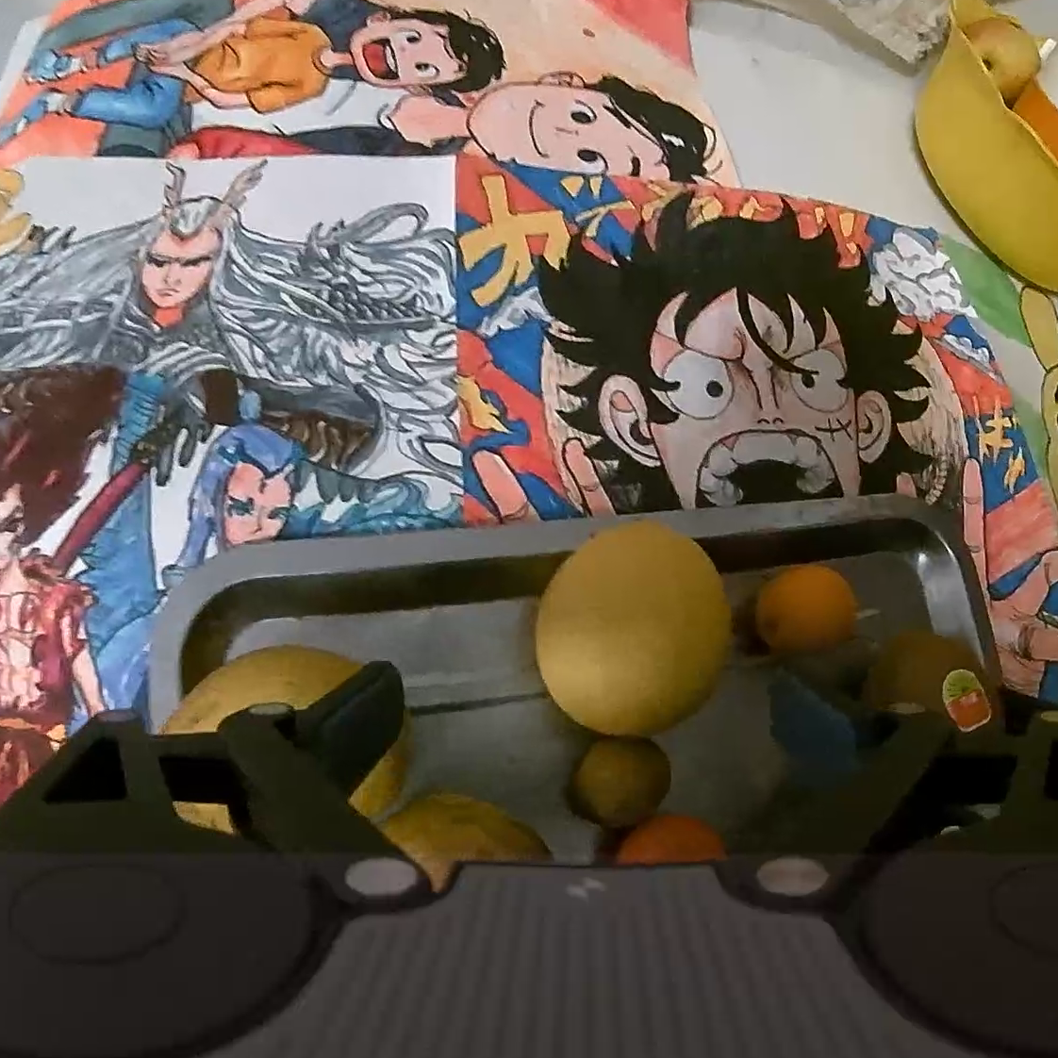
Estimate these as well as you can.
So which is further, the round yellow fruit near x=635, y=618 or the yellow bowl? yellow bowl
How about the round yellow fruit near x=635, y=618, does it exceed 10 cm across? no
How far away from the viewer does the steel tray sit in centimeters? 21.5
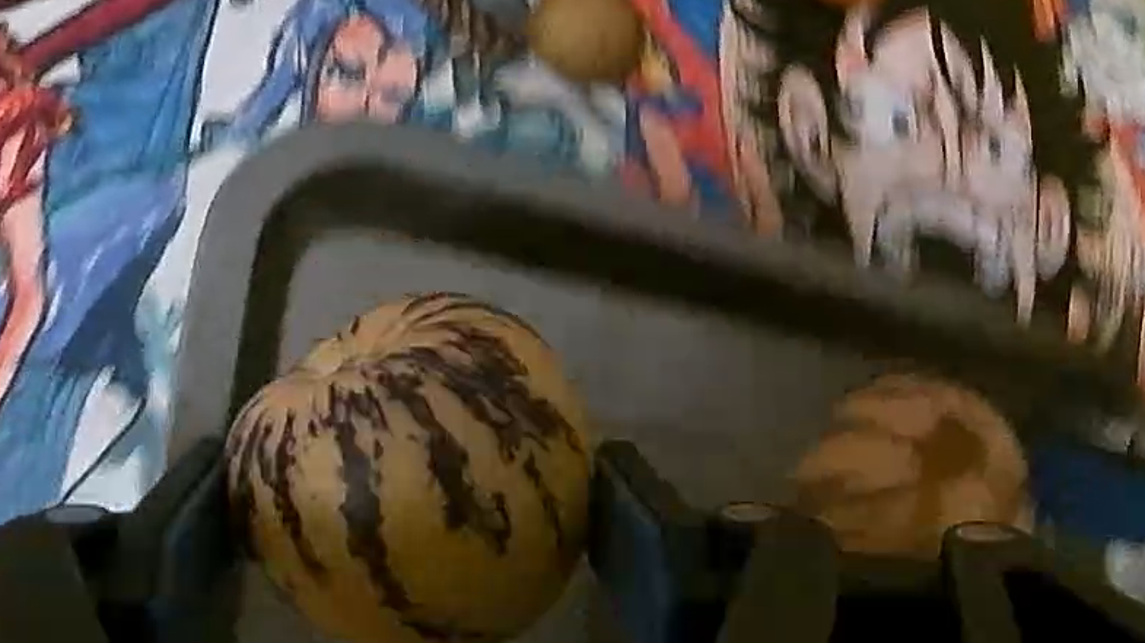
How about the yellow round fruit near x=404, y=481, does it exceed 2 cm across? yes
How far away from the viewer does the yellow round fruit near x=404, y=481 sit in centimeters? 12.7
